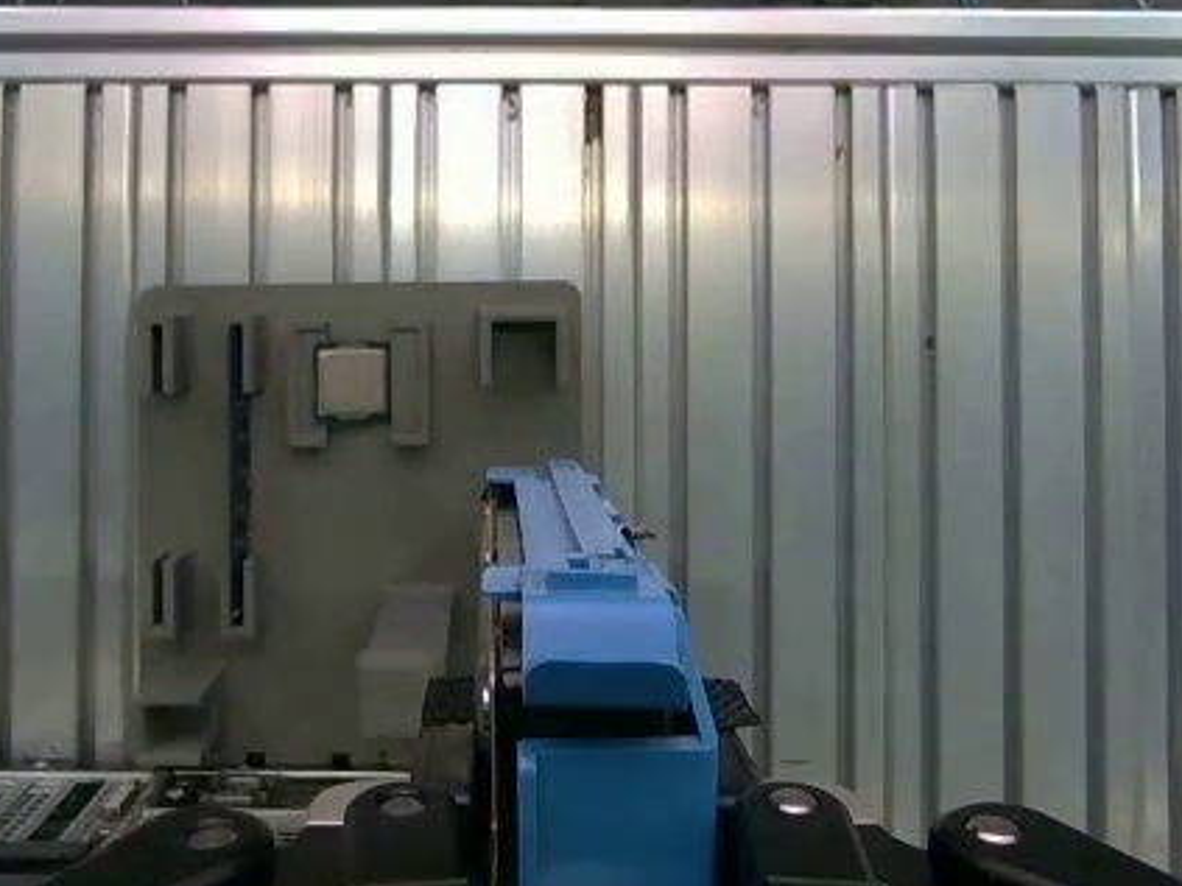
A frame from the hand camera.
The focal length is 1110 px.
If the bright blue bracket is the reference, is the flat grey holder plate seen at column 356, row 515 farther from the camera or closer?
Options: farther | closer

farther

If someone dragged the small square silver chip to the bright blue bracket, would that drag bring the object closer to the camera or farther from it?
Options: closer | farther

closer

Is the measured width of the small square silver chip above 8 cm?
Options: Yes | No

No

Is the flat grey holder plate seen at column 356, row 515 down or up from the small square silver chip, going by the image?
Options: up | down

down

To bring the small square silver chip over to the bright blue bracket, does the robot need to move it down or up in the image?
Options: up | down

down

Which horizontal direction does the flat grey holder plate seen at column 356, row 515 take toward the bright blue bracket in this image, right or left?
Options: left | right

right

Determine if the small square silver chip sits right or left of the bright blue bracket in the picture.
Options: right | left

left

